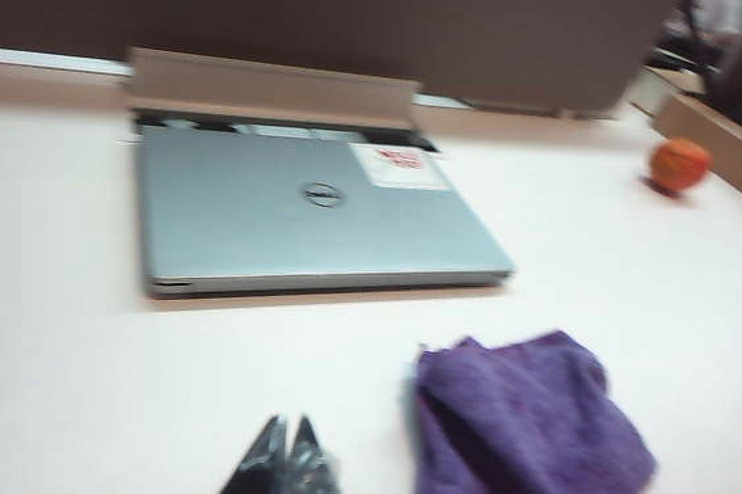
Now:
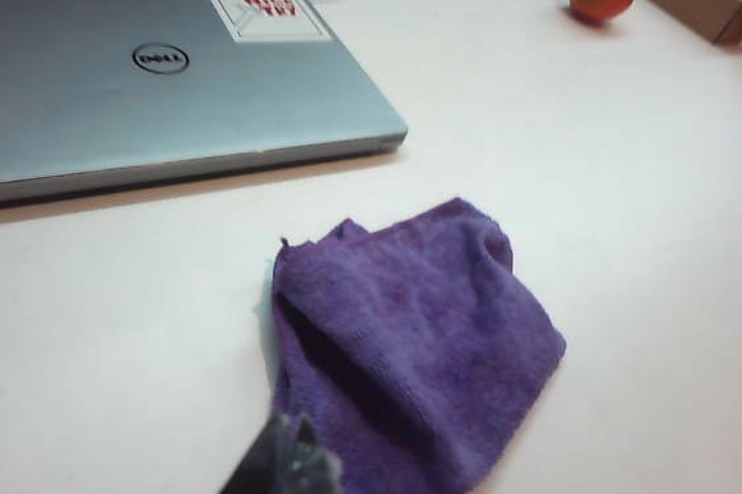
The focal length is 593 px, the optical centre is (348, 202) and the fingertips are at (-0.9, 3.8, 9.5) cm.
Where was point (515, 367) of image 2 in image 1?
[617, 475]
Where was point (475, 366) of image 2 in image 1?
[581, 470]
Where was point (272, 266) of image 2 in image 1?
[410, 366]
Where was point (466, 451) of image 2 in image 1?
out of view
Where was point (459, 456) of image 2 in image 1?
out of view
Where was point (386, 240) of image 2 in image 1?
[503, 356]
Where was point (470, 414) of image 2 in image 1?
out of view
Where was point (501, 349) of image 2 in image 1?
[604, 458]
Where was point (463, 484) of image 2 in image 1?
out of view
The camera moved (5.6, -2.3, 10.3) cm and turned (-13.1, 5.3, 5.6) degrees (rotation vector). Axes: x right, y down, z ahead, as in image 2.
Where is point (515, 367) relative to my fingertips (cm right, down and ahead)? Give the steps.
Same point in image 1: (617, 475)
Lens distortion: small
Without the rotation = (617, 475) rotated by (13.1, -5.3, -5.6) degrees = (554, 296)
Shift in y = 296 − 367 = -71 px
Pixels from centre = 296 − 202 = 94 px
Depth = (focal length × move down − pixels from centre × move ahead) / shift = (593 × (-2.3) − 94 × 10.3) / (-71) = (-1363.9 − 968.2) / (-71) = -2332.1 / (-71) = 32.8 cm
Right of the camera = (x − centre x) × depth / focal length = (515 − 348) × 32.8 / 593 = 9.2 cm
Down from the camera = (y − centre y) × depth / focal length = (367 − 202) × 32.8 / 593 = 9.1 cm
Offset = (right, down, depth) − fingertips = (9.2, 9.1, 32.8) − (-0.9, 3.8, 9.5) = (10.1, 5.3, 23.3) cm
Between the fingers? no
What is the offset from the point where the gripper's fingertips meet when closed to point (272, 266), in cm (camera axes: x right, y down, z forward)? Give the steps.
Same point in image 1: (410, 366)
Lens distortion: small
Without the rotation = (410, 366) rotated by (13.1, -5.3, -5.6) degrees = (362, 222)
Shift in x = 362 − 272 = 90 px
Pixels from centre = 362 − 348 = 14 px
Depth = (focal length × move right − pixels from centre × move ahead) / shift = (593 × 5.6 − 14 × 10.3) / 90 = (3320.8 − 144.2) / 90 = 3176.6 / 90 = 35.3 cm
Right of the camera = (x − centre x) × depth / focal length = (272 − 348) × 35.3 / 593 = -4.5 cm
Down from the camera = (y − centre y) × depth / focal length = (266 − 202) × 35.3 / 593 = 3.8 cm
Offset = (right, down, depth) − fingertips = (-4.5, 3.8, 35.3) − (-0.9, 3.8, 9.5) = (-3.6, 0.0, 25.8) cm
Between the fingers? no
